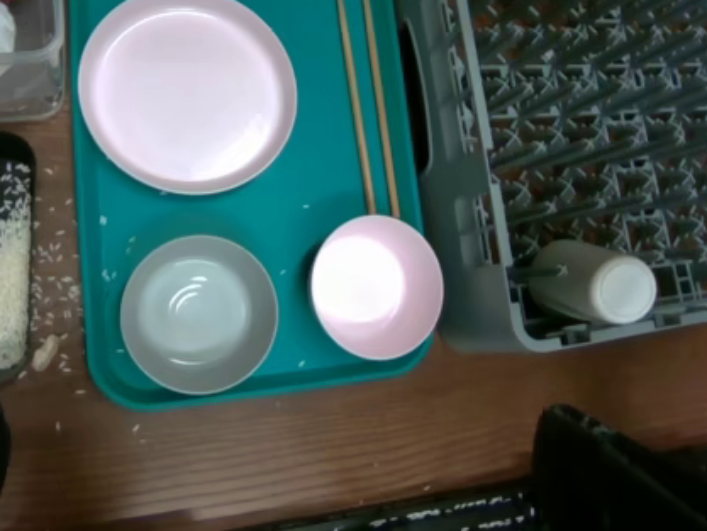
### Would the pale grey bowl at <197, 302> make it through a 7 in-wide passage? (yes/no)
Yes.

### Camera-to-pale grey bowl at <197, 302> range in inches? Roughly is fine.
18

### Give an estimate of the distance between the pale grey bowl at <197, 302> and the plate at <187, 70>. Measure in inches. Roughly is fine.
8

